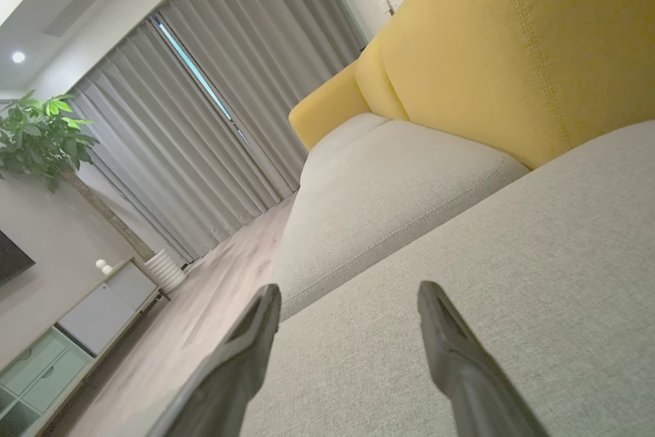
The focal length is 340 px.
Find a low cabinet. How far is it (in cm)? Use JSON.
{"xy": [72, 330], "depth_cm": 208.8}
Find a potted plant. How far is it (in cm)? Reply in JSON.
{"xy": [37, 133], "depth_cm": 260.2}
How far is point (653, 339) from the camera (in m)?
0.182
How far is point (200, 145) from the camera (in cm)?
346.6
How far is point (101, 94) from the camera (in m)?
3.228
